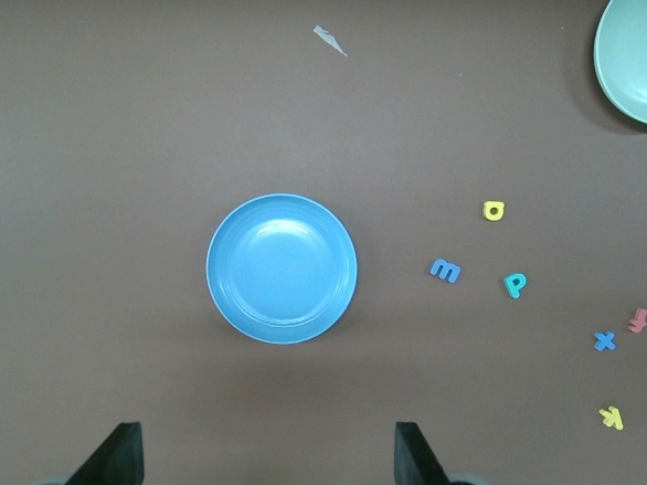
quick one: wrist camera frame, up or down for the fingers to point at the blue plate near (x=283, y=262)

Shift up, then it points at the blue plate near (x=283, y=262).

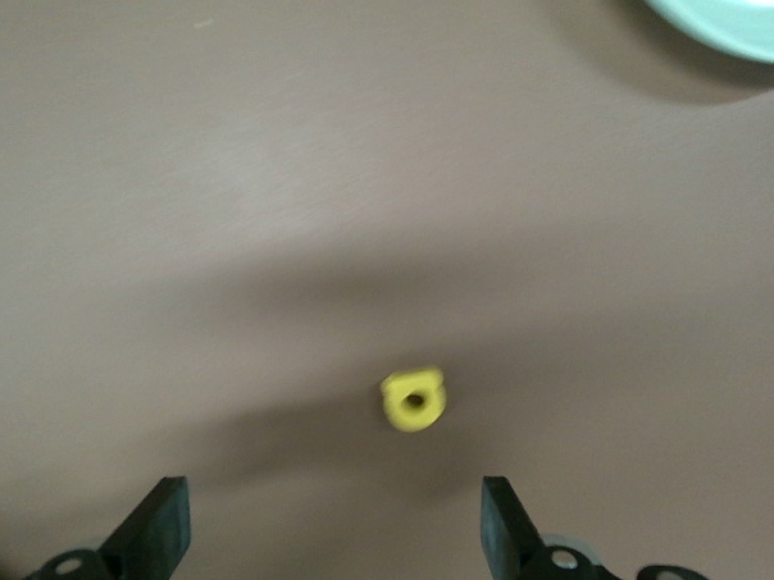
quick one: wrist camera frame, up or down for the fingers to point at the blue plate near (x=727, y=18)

Shift up, then it points at the blue plate.

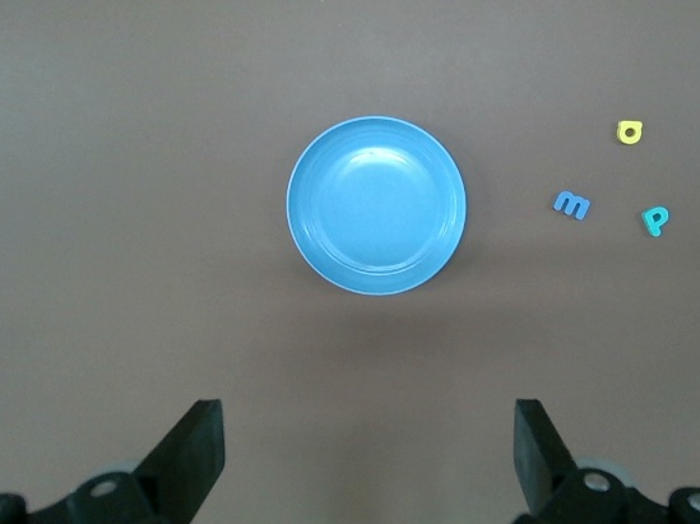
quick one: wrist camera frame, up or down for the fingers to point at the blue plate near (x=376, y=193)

Shift up, then it points at the blue plate near (x=376, y=193).

